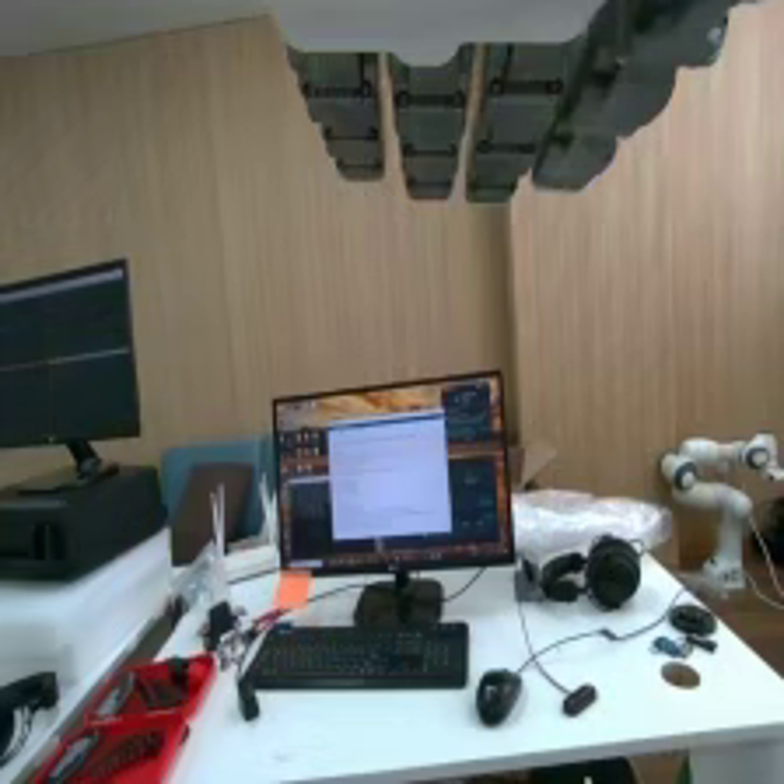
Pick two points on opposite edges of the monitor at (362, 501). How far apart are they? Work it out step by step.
Real span ≈ 51.6 cm
Edge pixels: (281, 508), (508, 491)
Span in pixels = √((508 - 281)² + (508 - 491)²) = 228 px
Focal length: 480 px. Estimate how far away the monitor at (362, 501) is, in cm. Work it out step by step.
Depth = focal length × real span / span in pixels = 480 × 51.6 / 228 = 108.6 cm
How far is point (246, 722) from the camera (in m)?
0.84
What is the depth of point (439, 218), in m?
2.59
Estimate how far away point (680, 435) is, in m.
2.54
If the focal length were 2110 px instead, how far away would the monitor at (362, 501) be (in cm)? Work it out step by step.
Depth = focal length × real span / span in pixels = 2110 × 51.6 / 228 = 477.5 cm
